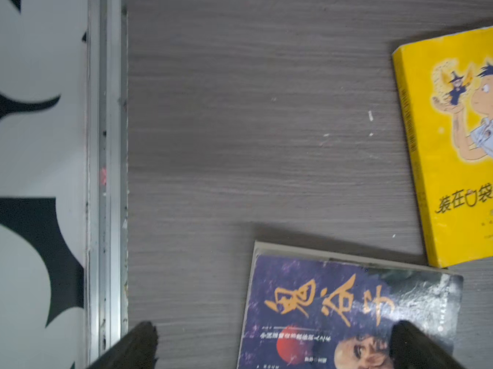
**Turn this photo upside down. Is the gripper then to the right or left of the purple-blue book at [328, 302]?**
Right

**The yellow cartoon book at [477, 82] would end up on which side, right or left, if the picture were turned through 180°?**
Left

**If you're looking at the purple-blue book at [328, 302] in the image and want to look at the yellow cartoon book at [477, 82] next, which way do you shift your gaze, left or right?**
Right

